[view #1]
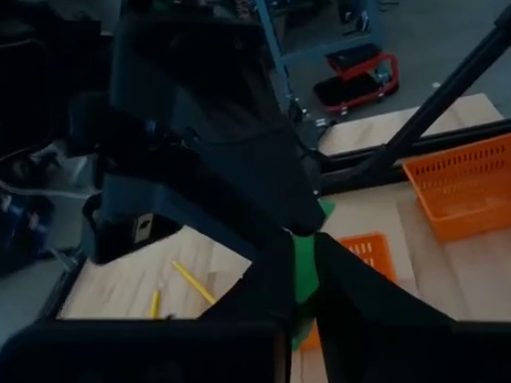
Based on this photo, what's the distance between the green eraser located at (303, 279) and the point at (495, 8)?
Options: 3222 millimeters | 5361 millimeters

3222 millimeters

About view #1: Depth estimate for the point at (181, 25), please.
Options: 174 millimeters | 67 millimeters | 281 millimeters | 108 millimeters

108 millimeters

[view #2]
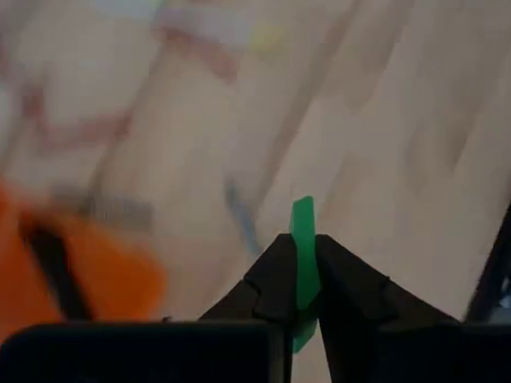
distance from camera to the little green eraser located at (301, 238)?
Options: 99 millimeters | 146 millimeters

99 millimeters

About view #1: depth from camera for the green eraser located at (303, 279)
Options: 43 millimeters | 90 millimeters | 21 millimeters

90 millimeters

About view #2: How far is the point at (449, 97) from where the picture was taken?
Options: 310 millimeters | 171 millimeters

310 millimeters

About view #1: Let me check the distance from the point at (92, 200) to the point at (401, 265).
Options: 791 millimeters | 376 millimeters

376 millimeters

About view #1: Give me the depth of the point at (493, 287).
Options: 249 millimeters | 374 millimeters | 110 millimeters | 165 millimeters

374 millimeters

